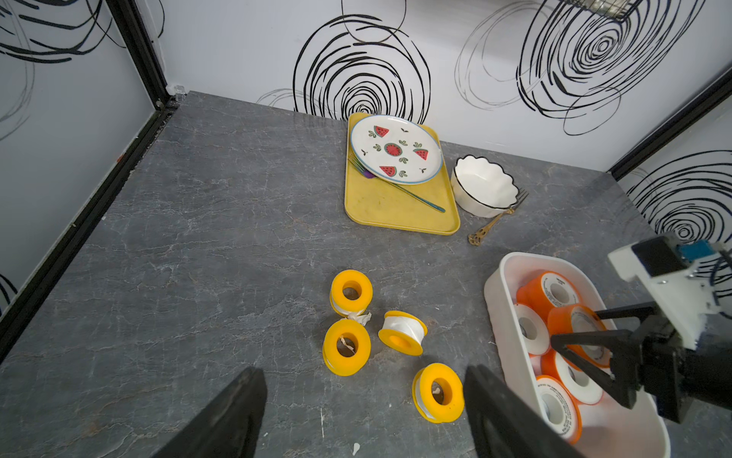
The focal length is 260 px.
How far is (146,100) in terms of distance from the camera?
1.733 ft

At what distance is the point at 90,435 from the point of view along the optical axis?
0.802ft

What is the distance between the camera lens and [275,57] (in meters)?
0.524

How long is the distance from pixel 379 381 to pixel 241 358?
0.170 metres

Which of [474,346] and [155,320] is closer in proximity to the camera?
[155,320]

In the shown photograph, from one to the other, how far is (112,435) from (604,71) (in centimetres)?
98.3

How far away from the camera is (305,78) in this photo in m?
0.554

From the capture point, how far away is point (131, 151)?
18.98 inches

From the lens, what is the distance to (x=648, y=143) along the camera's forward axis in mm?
679

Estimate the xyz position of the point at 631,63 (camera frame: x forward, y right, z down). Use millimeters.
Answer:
(554, 581, -341)

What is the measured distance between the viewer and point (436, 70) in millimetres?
553

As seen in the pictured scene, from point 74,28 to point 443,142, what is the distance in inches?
26.92

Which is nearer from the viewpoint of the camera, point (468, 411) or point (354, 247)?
point (468, 411)

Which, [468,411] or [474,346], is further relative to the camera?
[474,346]

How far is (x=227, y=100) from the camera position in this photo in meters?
0.554

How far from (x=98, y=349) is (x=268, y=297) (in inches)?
7.11

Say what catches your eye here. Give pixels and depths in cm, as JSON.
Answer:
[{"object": "orange sealing tape spool", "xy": [573, 321], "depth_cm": 32.2}]

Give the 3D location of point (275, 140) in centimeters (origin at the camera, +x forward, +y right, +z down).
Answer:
(51.6, -17.9, -17.2)
